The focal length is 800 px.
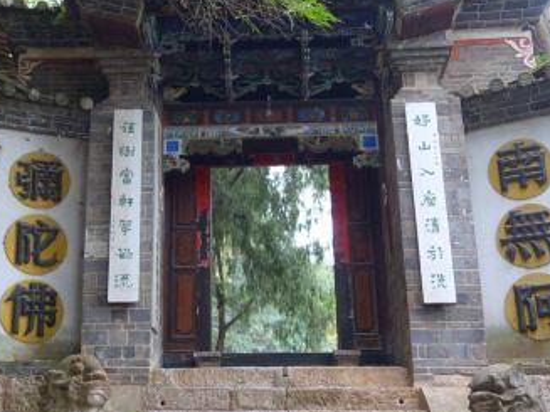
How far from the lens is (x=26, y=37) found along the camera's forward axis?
798cm

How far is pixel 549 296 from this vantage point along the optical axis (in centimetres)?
682

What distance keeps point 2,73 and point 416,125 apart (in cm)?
372

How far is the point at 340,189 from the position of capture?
8.71m

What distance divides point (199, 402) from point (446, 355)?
6.45 feet

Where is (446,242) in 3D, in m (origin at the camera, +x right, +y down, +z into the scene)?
(1.38, 0.30, 6.70)

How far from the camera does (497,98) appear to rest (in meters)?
7.35

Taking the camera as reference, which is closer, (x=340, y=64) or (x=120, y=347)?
(x=120, y=347)

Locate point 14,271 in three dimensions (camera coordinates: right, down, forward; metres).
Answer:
(-2.24, 0.57, 6.75)

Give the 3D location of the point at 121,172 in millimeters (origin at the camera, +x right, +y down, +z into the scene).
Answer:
(-1334, -293, 6920)

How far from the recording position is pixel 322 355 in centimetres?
845

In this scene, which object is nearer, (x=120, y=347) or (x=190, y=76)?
(x=120, y=347)

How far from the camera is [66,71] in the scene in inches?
317

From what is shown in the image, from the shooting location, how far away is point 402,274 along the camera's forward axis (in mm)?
6747

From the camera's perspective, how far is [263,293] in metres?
11.8

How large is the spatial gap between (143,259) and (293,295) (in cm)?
536

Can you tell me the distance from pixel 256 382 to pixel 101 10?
3.34m

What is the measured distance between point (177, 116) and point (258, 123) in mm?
812

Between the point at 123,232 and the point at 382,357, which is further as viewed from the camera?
the point at 382,357

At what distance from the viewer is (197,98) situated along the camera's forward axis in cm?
818

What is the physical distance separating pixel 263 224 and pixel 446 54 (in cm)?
511
